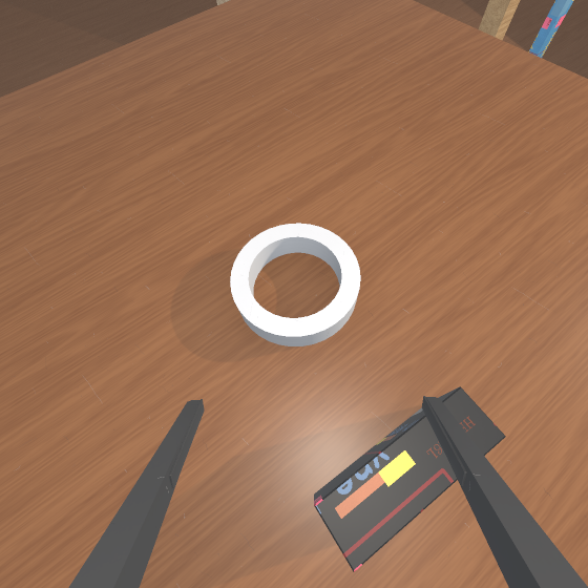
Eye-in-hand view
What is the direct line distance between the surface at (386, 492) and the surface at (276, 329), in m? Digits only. 0.125
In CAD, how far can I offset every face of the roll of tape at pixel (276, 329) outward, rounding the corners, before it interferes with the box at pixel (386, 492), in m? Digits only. 0.081
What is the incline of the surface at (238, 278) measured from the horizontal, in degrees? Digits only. 0
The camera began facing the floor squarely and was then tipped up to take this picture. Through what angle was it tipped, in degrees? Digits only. 27
